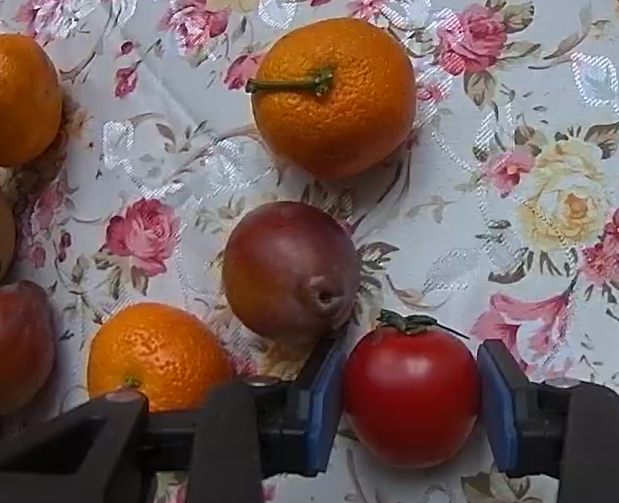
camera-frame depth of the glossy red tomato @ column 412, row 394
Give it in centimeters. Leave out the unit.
12.2
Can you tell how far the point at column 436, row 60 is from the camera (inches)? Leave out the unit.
6.9
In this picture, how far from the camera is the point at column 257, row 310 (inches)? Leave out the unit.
6.0
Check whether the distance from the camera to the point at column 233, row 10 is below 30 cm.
Yes
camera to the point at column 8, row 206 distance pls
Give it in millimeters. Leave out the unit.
189
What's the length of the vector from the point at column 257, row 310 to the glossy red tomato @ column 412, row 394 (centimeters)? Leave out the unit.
4.7
